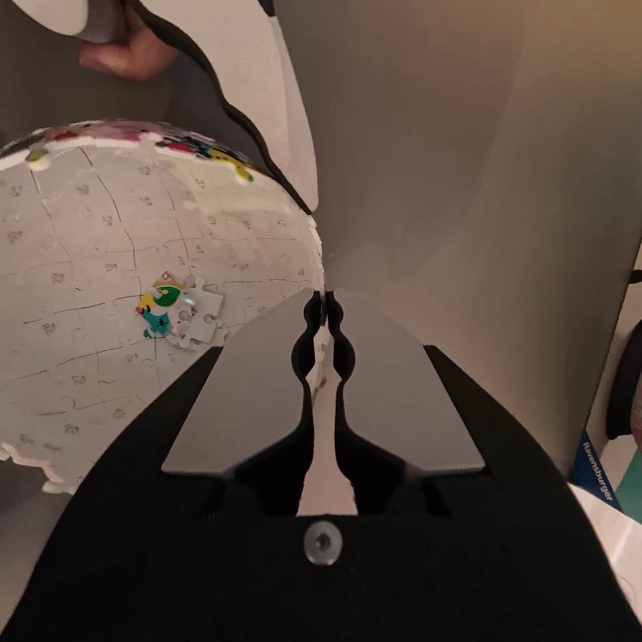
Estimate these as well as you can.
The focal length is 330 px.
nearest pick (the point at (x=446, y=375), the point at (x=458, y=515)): The point at (x=458, y=515)
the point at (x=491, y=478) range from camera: 6 cm
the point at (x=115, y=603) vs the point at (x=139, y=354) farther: The point at (x=139, y=354)
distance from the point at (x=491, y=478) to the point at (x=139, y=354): 16 cm
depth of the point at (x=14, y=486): 19 cm
